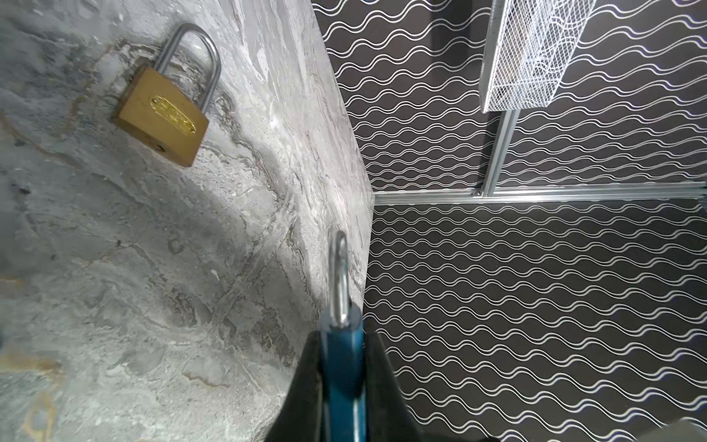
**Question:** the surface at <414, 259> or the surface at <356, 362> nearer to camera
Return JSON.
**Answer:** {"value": "surface at <356, 362>"}

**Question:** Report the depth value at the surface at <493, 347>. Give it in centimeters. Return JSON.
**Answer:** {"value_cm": 64.9}

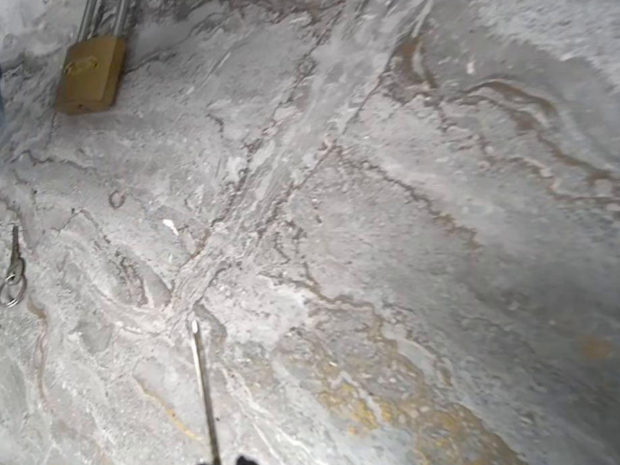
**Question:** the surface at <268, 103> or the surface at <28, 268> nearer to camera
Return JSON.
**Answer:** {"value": "surface at <268, 103>"}

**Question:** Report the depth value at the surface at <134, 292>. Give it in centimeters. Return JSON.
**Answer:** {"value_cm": 24.3}

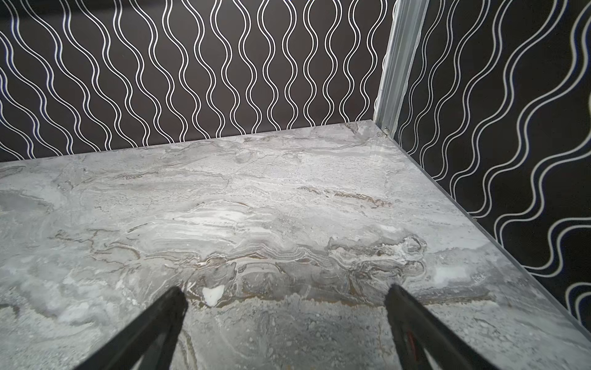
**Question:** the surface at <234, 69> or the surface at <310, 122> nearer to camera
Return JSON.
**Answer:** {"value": "surface at <234, 69>"}

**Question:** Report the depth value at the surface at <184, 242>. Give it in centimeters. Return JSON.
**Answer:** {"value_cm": 24.5}

